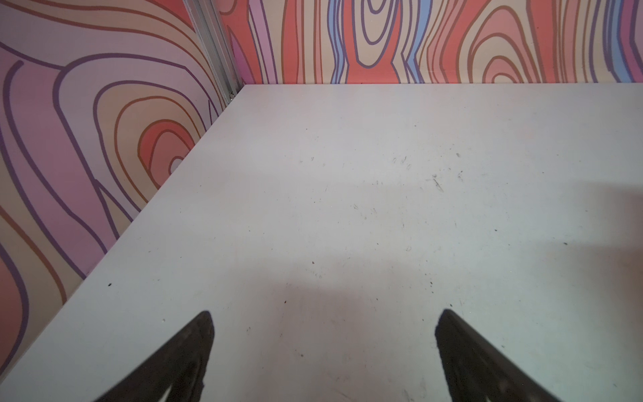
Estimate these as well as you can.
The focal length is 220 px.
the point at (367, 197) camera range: 0.229m
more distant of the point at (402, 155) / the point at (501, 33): the point at (501, 33)
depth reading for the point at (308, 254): 0.195m
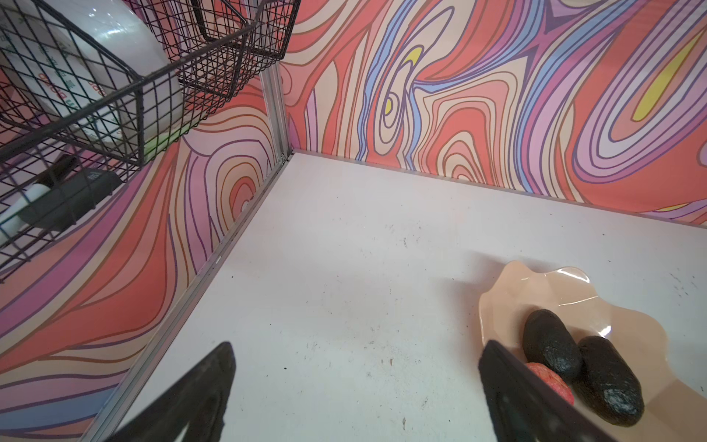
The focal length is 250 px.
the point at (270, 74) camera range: 0.548m
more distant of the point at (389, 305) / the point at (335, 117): the point at (335, 117)
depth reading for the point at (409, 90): 0.538m
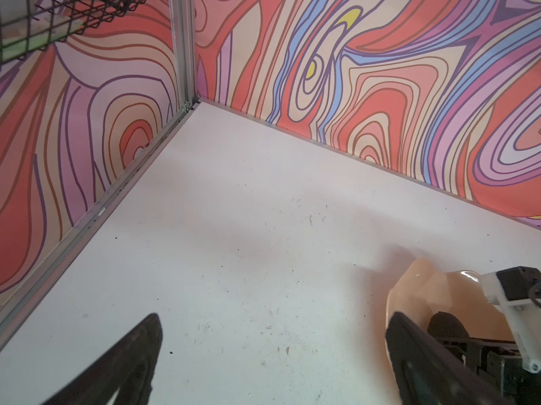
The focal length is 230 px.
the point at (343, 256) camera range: 0.398m
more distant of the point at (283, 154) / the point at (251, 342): the point at (283, 154)
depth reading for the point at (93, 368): 0.067m
